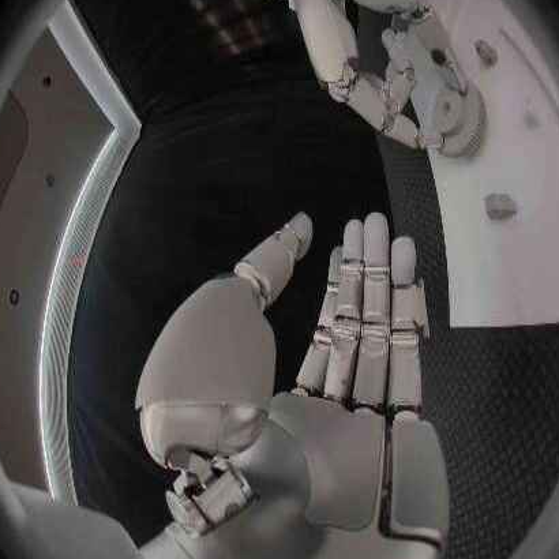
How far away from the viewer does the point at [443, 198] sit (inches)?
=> Around 5.9 in
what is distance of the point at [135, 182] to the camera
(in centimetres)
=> Around 99.0 cm
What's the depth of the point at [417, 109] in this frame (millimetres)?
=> Around 177 mm
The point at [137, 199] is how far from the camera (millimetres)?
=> Around 926 mm
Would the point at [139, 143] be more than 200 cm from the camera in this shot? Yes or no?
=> No
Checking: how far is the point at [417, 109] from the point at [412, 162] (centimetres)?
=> Around 6.7 cm
